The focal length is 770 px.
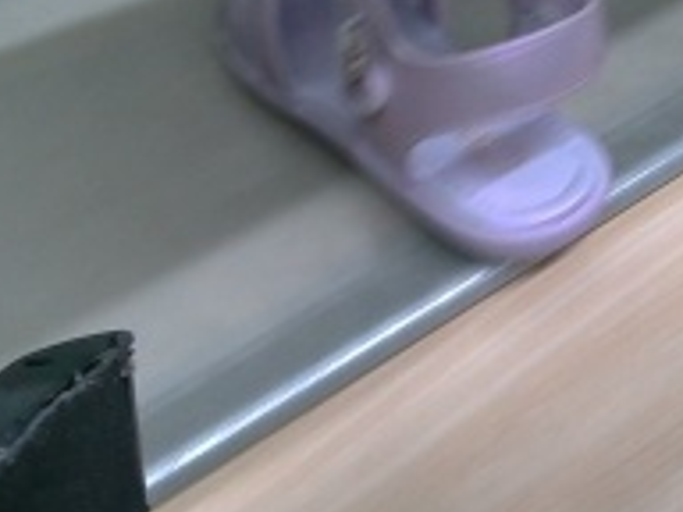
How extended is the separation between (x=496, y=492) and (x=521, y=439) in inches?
0.63

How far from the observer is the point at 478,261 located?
21.8cm

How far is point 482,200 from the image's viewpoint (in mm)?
209

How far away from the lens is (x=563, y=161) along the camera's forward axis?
8.42 inches

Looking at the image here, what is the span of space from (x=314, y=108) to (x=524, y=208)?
0.270 feet

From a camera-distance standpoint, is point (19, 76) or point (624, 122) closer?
point (624, 122)

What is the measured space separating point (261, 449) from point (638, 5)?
0.212 metres

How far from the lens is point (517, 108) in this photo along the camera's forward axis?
7.73 inches

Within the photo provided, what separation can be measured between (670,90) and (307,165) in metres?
0.125

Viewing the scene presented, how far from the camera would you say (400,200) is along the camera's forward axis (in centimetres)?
24.2

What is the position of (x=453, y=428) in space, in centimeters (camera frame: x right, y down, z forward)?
(3.0, 4.5, 19.8)

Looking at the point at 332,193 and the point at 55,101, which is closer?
the point at 332,193

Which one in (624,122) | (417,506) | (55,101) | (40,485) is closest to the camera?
(40,485)

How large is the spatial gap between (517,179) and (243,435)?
0.329ft

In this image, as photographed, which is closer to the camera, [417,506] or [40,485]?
[40,485]

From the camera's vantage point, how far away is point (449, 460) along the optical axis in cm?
19.3

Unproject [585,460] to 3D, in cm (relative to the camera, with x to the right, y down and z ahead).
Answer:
(6.2, 5.2, 18.8)

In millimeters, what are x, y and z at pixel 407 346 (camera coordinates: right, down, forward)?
(19, 25, 214)

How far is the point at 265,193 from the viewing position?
252 millimetres

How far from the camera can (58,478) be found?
0.256ft

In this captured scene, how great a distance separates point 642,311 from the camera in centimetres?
21.1

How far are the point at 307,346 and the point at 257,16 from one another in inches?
4.61

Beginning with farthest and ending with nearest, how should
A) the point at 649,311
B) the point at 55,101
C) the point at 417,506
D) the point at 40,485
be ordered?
1. the point at 55,101
2. the point at 649,311
3. the point at 417,506
4. the point at 40,485
